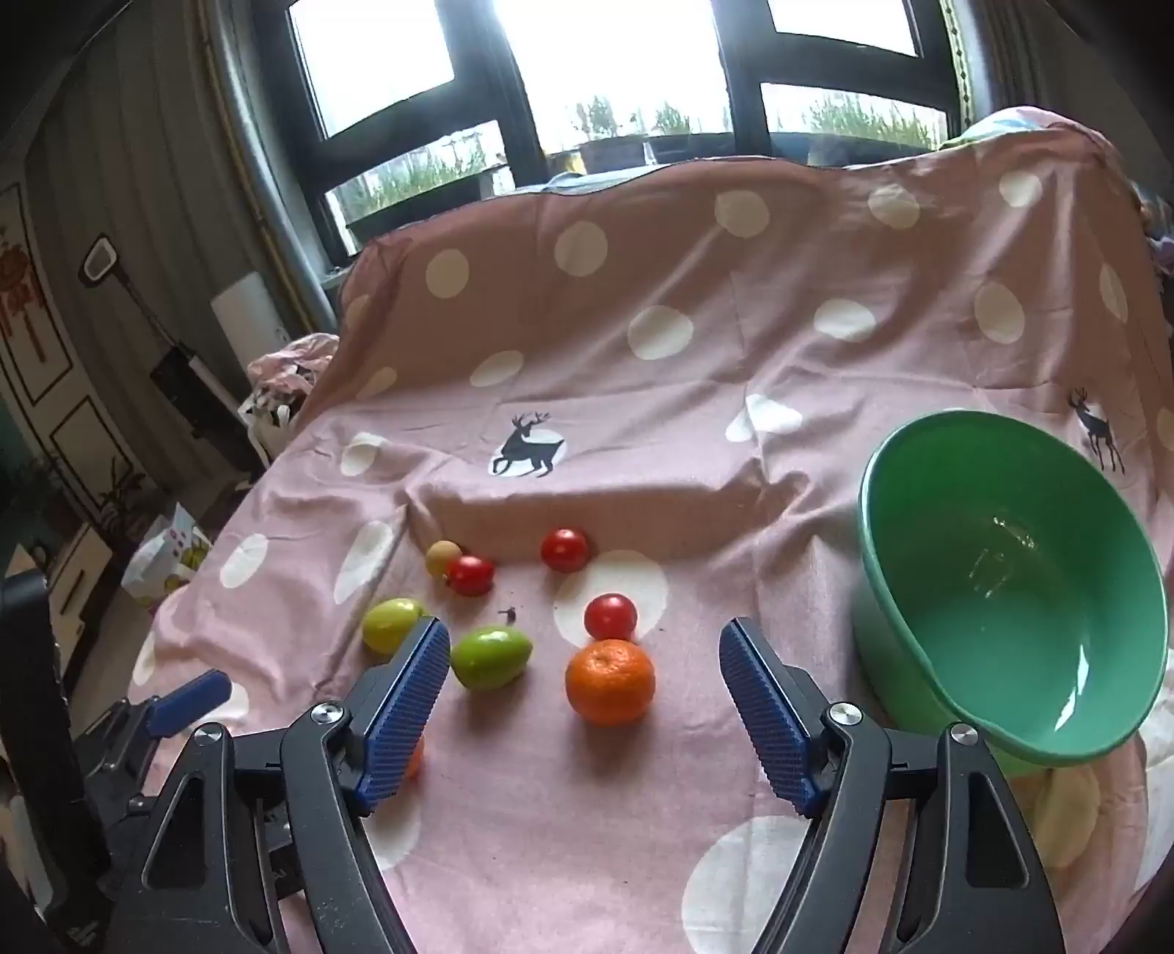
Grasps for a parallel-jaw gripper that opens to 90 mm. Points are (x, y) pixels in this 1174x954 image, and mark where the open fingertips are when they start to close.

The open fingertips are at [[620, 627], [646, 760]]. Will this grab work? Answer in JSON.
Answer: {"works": true}

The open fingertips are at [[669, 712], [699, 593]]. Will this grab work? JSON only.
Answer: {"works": false, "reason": "slips"}

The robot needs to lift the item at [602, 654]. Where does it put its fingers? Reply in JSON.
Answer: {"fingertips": [[556, 718], [674, 666]]}

